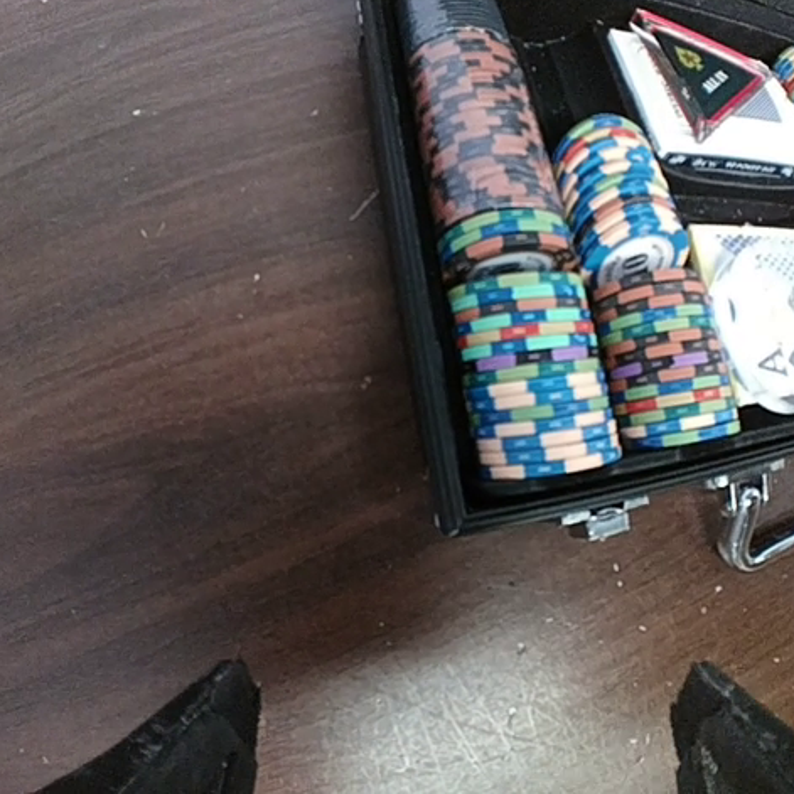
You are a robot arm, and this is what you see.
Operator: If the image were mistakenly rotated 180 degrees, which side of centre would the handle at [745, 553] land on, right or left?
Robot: Left
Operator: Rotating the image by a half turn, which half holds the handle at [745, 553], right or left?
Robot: Left
